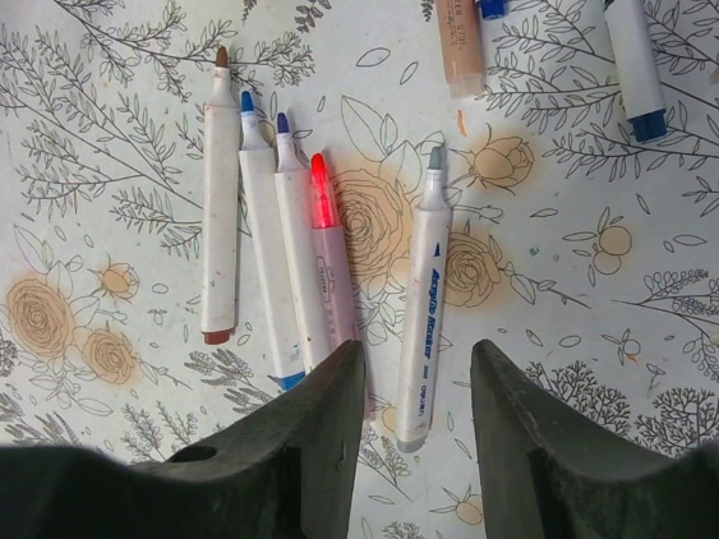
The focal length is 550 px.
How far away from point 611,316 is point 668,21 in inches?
3.59

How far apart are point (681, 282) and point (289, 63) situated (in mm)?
152

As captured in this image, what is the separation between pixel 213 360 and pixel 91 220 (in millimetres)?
80

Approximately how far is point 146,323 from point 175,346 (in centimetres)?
1.7

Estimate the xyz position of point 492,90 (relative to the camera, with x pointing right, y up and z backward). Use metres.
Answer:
(0.043, 0.058, -0.175)

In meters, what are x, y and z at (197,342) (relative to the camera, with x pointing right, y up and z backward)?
(-0.069, -0.032, -0.245)

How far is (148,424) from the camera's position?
10.53 inches

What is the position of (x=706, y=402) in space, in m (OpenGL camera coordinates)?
(0.115, -0.044, -0.170)

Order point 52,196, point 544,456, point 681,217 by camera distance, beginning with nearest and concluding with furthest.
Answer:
point 544,456 < point 681,217 < point 52,196

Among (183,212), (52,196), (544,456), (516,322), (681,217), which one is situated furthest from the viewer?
(52,196)

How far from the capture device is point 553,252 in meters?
0.179

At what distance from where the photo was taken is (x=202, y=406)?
0.829 ft

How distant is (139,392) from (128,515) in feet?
0.801

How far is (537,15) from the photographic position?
16.5cm

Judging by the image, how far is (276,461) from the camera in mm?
71

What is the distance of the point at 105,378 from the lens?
27.1 cm

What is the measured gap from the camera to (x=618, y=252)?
0.171m

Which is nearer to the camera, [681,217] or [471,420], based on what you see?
[681,217]

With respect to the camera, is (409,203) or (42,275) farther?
(42,275)

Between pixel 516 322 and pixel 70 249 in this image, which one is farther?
pixel 70 249

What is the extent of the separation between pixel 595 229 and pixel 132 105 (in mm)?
182

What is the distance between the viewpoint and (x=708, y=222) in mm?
159

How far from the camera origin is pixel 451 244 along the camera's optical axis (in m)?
0.192
